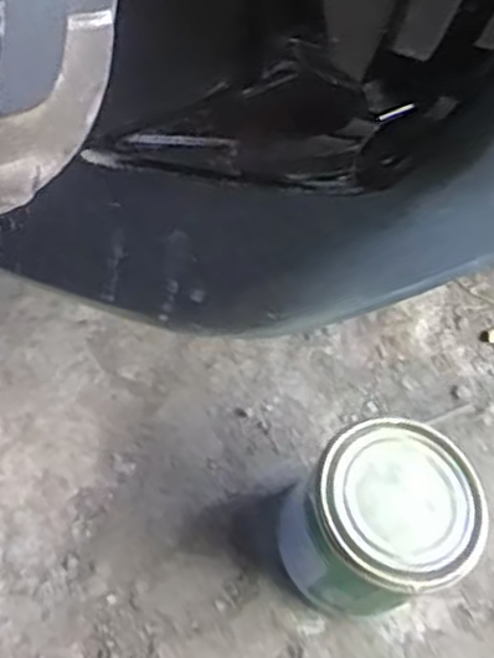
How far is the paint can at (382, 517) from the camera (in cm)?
59.5
